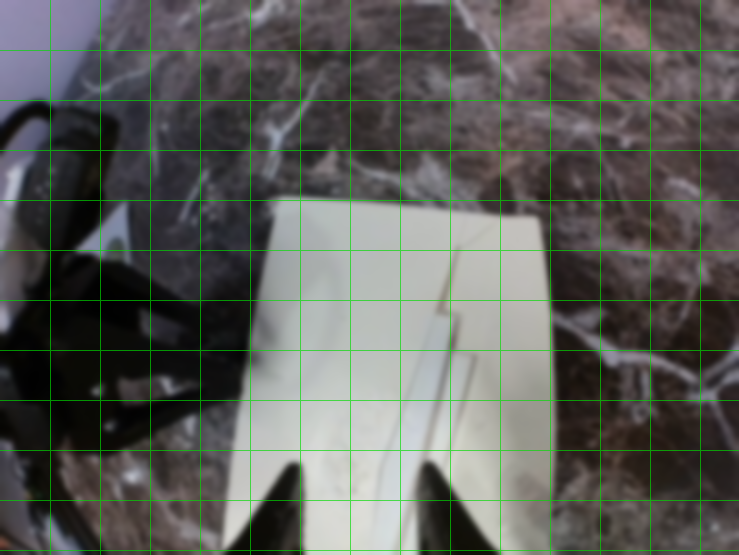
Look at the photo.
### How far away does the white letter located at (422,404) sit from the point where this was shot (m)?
Somewhere near 0.152 metres.

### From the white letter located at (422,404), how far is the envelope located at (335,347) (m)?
Estimated: 0.046 metres.

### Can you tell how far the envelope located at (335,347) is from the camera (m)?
Its depth is about 0.172 metres.

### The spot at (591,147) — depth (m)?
Close to 0.136 metres.

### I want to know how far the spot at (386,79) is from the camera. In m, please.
It's about 0.183 metres away.

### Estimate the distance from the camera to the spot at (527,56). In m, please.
I'd say 0.152 metres.

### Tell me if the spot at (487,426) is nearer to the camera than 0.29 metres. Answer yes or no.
Yes.

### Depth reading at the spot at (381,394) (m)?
Depth: 0.160 metres.

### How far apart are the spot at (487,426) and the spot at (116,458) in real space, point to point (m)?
Best guess: 0.270 metres.

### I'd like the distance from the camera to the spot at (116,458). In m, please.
Roughly 0.243 metres from the viewpoint.

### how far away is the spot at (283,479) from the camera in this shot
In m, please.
The depth is 0.083 metres.

